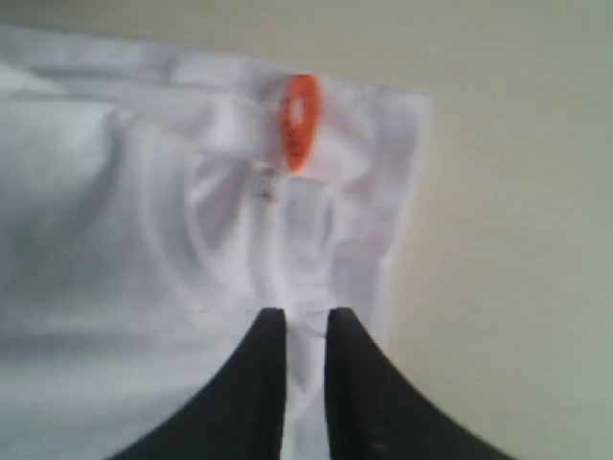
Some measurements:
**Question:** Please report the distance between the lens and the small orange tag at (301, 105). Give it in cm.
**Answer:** around 21.6 centimetres

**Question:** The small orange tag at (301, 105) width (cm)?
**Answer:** around 1.8 centimetres

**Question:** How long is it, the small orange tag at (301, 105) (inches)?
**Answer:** around 1.8 inches

